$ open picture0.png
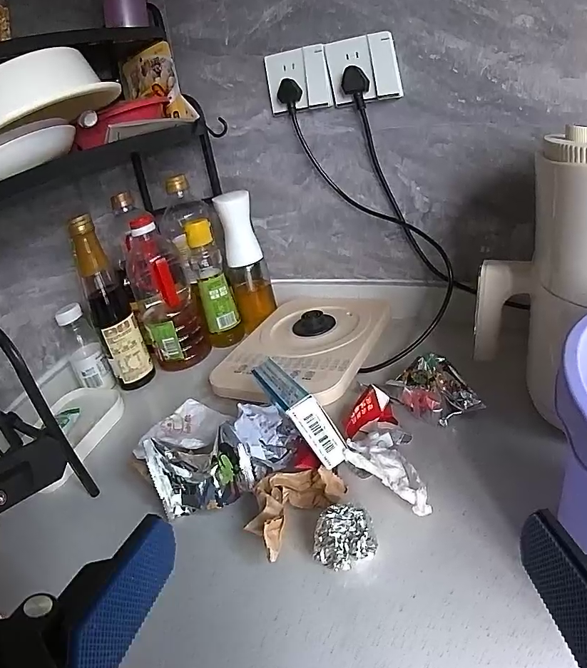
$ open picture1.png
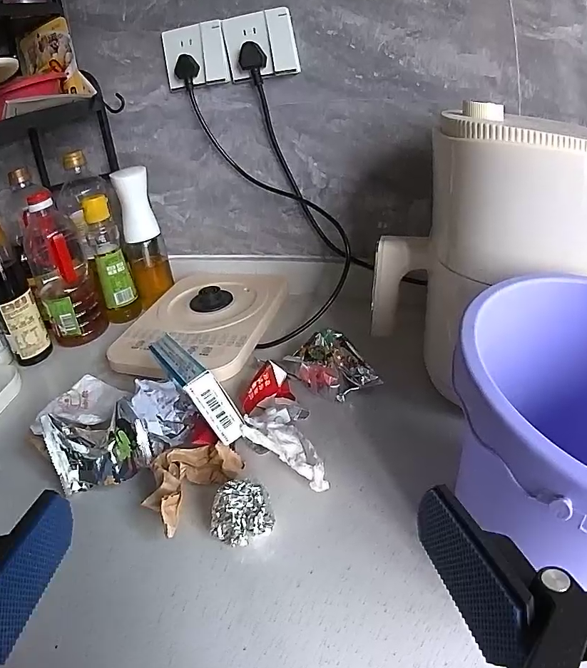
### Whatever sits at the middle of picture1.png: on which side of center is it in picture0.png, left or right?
right

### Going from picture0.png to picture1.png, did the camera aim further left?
no

